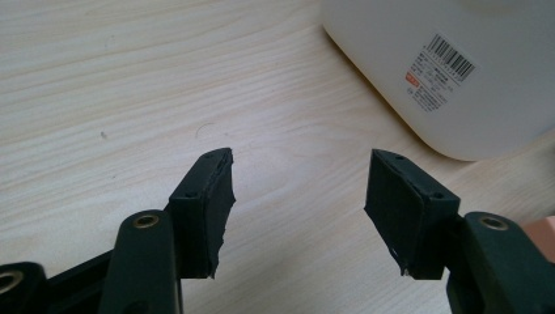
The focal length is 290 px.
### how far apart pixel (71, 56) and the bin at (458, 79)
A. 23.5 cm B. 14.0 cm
A. 23.5 cm

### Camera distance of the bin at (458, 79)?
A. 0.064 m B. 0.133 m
B. 0.133 m

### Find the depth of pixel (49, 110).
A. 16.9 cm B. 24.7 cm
A. 16.9 cm

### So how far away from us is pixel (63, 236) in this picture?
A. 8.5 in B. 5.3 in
B. 5.3 in

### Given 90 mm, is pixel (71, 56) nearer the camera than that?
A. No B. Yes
A. No

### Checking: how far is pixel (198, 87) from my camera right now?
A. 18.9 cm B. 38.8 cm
A. 18.9 cm

